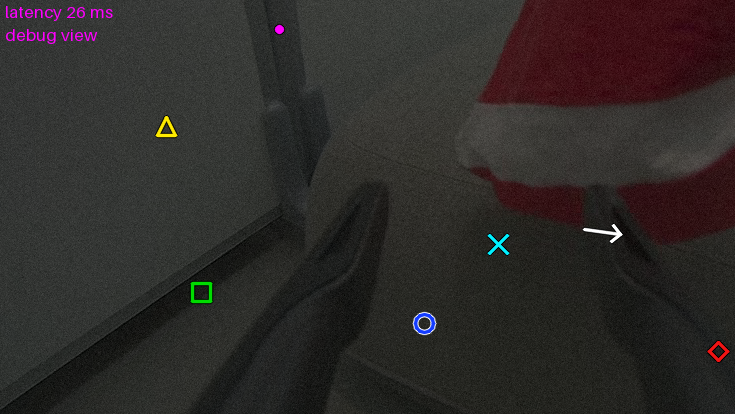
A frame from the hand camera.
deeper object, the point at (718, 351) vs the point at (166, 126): The point at (166, 126)
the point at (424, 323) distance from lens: 0.40 m
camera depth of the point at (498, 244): 0.33 m
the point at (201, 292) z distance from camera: 0.74 m
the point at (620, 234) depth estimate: 0.09 m
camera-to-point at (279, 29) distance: 0.66 m
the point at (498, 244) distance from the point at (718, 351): 0.27 m
